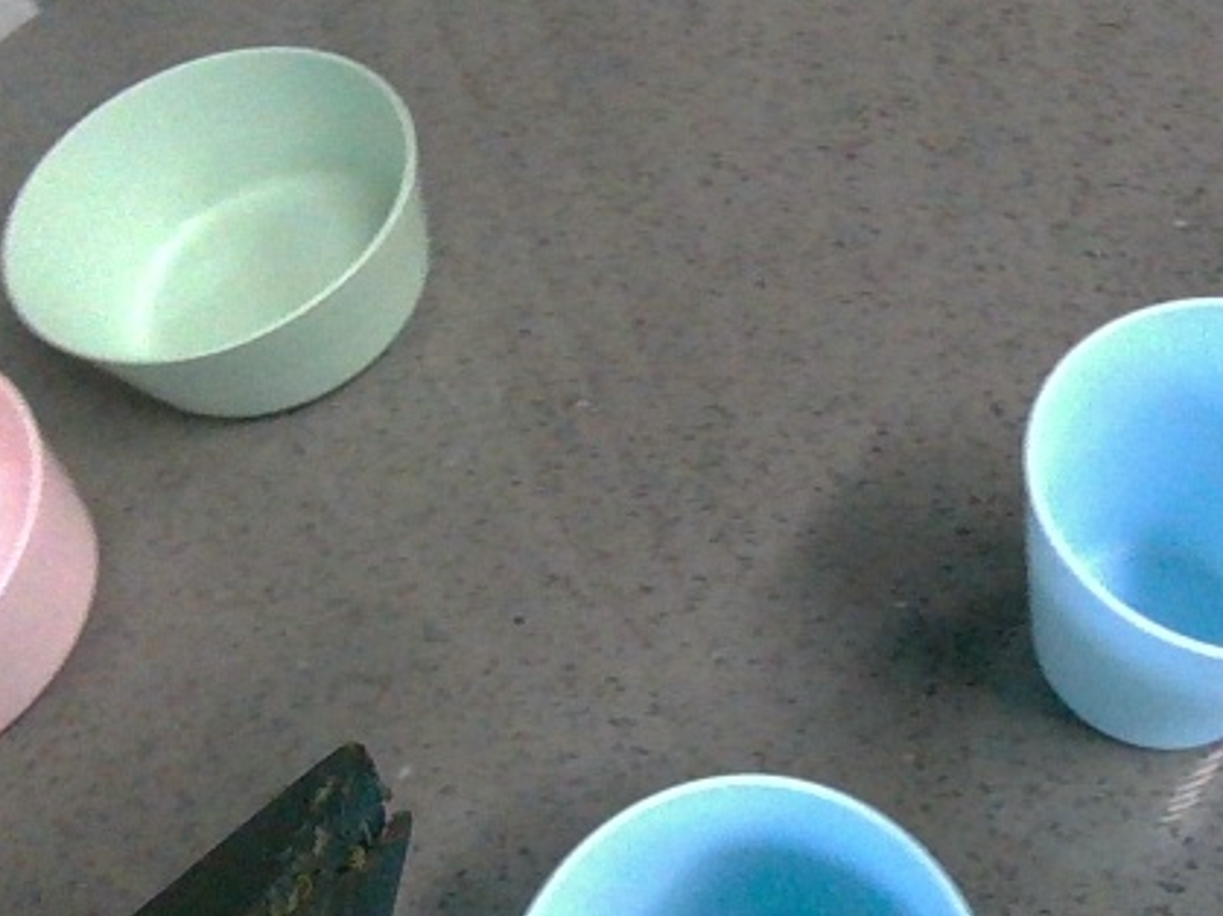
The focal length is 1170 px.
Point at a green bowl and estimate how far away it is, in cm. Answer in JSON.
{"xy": [220, 240], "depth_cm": 36.5}
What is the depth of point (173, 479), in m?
0.329
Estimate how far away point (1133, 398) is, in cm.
23.7
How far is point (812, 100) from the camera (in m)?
0.374
